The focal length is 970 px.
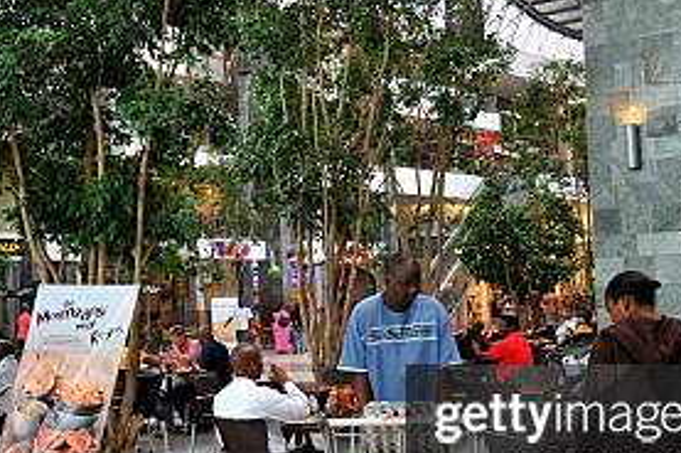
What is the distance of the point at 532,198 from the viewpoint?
1836cm

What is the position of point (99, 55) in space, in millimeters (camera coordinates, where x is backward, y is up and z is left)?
(-6682, 1177, 1667)

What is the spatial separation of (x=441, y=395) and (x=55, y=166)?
4013mm

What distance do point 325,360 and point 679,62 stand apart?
4974mm

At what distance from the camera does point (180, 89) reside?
7000 mm

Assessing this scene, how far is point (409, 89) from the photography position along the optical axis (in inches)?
450

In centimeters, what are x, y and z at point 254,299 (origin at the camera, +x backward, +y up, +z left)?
(-3196, -240, 286)

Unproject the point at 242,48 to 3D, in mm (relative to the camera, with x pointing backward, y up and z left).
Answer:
(-10842, 1968, 1101)

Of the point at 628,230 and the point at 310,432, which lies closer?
the point at 310,432

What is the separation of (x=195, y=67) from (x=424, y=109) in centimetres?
527

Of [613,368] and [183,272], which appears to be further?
[183,272]

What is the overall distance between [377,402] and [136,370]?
3454 mm

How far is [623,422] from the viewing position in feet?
12.4

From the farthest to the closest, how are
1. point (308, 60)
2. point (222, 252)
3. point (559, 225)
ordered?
point (222, 252) → point (559, 225) → point (308, 60)

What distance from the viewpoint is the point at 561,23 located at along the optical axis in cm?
4770

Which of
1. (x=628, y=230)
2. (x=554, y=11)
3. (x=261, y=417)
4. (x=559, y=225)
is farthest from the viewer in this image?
(x=554, y=11)

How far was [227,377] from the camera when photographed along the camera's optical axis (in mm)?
10543

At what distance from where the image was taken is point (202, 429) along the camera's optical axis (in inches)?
440

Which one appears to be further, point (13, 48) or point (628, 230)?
point (628, 230)

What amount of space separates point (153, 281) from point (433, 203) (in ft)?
18.9

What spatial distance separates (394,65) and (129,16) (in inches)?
197

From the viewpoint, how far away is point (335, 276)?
11143 millimetres

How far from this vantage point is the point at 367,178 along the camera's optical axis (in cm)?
1120
